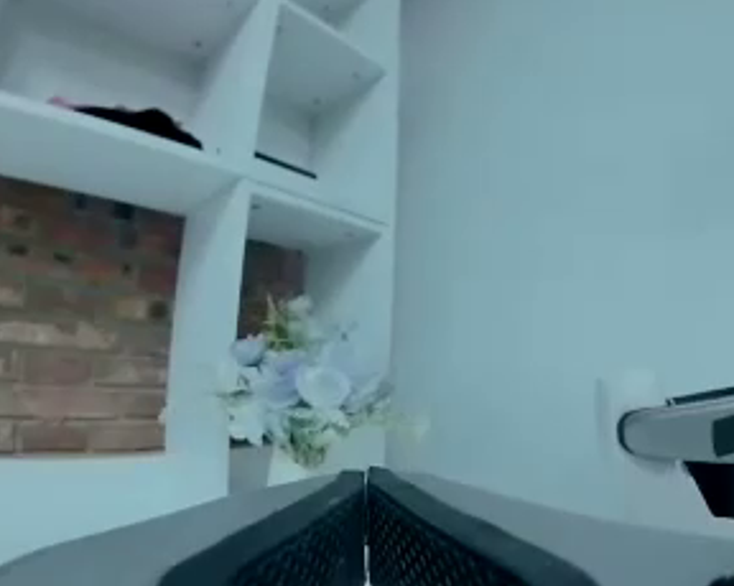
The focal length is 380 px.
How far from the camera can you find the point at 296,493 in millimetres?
97

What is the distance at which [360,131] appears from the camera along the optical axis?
74.0 centimetres

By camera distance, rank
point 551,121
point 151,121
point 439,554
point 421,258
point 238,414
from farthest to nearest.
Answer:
point 421,258
point 551,121
point 151,121
point 238,414
point 439,554

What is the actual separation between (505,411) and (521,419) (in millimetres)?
37

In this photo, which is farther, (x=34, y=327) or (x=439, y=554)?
(x=34, y=327)

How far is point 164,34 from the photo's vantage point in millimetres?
571

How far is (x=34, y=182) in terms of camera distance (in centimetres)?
50.9

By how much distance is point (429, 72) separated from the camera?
3.515ft

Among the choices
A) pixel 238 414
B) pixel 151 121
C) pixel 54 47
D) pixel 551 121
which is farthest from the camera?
pixel 551 121

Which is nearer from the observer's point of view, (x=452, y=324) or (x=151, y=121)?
(x=151, y=121)

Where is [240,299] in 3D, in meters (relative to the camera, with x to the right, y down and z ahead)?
(-0.260, 0.014, 0.768)

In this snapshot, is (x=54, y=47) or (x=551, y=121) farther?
(x=551, y=121)

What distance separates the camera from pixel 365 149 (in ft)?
2.364

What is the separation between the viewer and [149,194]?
0.537 meters

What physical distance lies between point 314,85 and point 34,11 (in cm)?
55.7

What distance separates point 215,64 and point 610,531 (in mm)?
774

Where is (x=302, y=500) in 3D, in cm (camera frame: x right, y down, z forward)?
(-1.7, 5.4, 9.3)

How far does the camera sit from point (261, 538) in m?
0.072

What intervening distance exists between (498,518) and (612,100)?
902 mm

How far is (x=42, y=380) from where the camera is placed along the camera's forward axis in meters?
0.512

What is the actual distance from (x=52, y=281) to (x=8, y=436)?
0.271m

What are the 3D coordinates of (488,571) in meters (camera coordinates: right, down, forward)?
(0.023, 0.052, 0.062)

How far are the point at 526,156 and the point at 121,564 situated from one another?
0.944 meters
